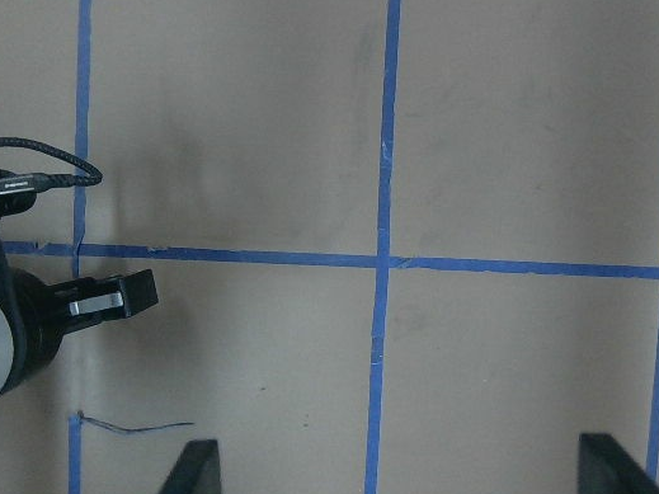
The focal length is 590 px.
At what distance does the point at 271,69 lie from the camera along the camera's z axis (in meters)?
0.471

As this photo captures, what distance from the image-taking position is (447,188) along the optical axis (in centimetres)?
47.7

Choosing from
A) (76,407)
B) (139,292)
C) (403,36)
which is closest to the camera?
(139,292)

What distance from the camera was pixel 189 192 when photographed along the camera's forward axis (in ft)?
1.575

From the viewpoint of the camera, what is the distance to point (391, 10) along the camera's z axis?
1.526 feet

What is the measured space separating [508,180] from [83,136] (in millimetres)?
344

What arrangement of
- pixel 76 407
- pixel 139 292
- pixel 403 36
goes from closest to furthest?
pixel 139 292 → pixel 403 36 → pixel 76 407

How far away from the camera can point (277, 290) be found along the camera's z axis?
0.486 meters

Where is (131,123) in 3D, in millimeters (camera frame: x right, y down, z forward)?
(-158, -98, 476)

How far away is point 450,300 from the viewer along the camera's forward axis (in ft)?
1.589

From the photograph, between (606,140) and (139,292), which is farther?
(606,140)

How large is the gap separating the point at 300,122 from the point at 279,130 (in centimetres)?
1.7

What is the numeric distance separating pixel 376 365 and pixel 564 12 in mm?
324

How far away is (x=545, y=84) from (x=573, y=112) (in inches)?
1.27

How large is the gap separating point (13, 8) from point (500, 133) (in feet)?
1.311

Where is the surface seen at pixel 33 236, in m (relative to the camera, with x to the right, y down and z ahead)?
(-0.238, -0.008, 0.485)

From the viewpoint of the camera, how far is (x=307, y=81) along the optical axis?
471 millimetres

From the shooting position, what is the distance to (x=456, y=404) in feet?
1.614

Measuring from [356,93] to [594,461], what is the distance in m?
0.382

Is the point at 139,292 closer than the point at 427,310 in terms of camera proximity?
Yes

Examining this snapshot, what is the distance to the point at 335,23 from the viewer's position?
467 millimetres

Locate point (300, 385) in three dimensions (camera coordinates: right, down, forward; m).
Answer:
(-0.024, 0.115, 0.493)
